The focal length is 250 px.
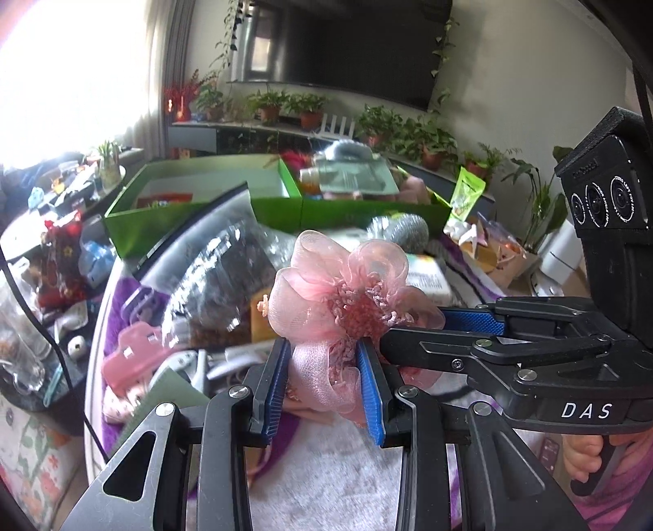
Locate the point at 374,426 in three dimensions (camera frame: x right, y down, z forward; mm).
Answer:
(16, 48, 71)

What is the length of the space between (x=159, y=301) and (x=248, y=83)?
6.915ft

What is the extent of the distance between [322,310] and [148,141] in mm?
2834

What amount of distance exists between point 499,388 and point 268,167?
0.477m

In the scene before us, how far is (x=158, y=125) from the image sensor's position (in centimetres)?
173.7

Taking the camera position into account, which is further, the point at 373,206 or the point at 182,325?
the point at 373,206

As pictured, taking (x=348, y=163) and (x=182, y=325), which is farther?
(x=348, y=163)

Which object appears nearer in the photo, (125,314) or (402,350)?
(402,350)

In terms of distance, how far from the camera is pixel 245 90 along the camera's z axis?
1562 millimetres

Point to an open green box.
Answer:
[212,196]

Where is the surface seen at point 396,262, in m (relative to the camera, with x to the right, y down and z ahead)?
(0.037, -0.009, 0.126)

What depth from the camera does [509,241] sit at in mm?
1187

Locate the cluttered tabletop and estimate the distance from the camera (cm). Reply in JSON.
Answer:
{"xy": [327, 470], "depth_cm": 15.1}

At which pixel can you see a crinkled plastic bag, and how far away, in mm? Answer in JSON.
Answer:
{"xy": [229, 278], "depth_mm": 174}

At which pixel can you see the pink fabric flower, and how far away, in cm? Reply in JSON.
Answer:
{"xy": [343, 302], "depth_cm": 11.2}

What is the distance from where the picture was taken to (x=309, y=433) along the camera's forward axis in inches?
6.80

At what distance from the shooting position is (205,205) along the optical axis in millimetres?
239

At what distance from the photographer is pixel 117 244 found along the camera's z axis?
0.823ft

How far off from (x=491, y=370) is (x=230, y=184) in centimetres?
48.9

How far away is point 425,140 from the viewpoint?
3.946 feet

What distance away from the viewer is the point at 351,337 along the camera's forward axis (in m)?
0.110
